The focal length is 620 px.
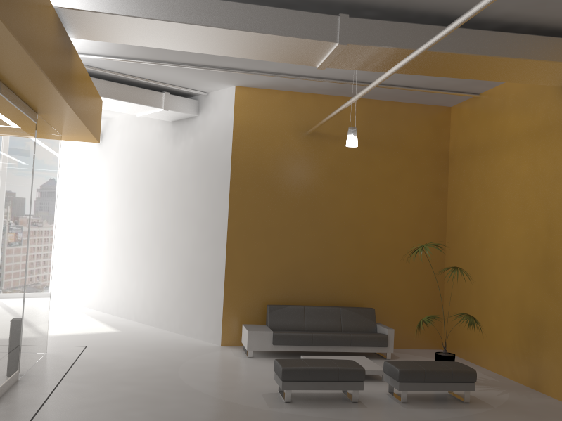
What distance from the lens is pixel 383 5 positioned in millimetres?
6843

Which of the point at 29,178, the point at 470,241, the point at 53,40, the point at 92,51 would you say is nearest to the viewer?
the point at 53,40

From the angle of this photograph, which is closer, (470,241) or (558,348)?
(558,348)

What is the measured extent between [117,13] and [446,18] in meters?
3.64

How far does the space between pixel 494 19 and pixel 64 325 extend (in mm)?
9396

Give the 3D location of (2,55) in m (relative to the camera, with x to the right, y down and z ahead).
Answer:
(-2.30, -1.29, 5.21)

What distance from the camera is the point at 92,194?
15.2m

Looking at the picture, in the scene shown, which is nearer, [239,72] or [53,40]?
[53,40]

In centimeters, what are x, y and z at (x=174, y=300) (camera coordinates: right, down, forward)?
(-204, 172, 1196)

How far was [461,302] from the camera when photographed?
1072 cm

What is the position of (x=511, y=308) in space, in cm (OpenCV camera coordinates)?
(340, 145, 912)

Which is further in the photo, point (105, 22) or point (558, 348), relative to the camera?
point (558, 348)

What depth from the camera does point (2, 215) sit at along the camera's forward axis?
655 cm

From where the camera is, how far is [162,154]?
12.7m

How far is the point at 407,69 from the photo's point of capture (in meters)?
7.61

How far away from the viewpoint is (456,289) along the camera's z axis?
10.9 metres

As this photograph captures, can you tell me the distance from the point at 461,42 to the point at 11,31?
464 cm

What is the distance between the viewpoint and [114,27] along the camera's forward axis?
6662mm

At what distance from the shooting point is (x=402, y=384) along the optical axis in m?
7.38

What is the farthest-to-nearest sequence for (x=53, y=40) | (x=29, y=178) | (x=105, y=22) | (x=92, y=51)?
(x=92, y=51), (x=29, y=178), (x=105, y=22), (x=53, y=40)

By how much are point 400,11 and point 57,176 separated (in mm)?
5551

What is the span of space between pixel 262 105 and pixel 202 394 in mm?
5409

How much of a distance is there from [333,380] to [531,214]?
3.81m
